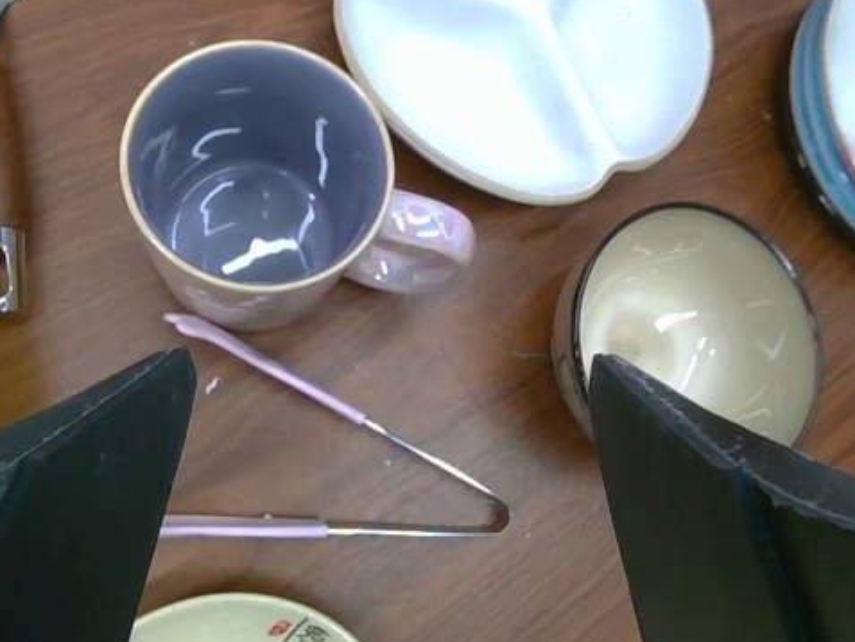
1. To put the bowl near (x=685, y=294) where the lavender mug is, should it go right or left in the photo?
Left.
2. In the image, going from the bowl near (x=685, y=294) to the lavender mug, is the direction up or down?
Up.
